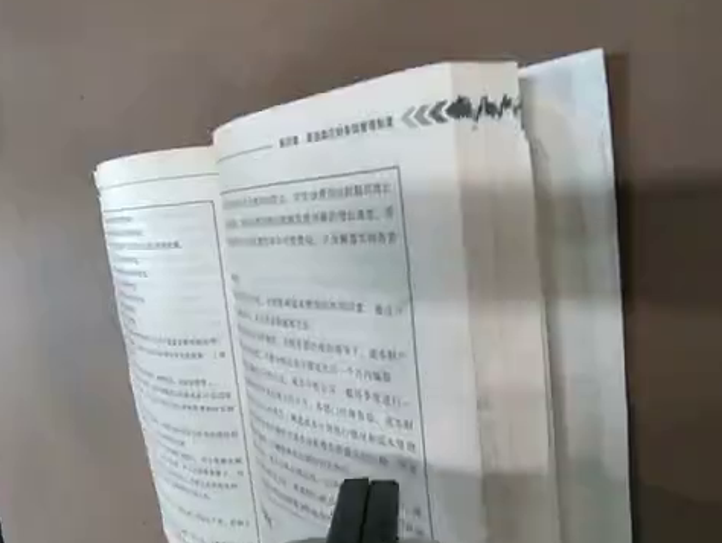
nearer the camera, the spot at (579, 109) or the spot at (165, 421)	spot at (579, 109)
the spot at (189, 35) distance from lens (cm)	31
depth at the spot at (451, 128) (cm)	15
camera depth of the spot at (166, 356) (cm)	29
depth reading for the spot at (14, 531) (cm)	112
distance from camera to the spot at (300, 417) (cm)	21
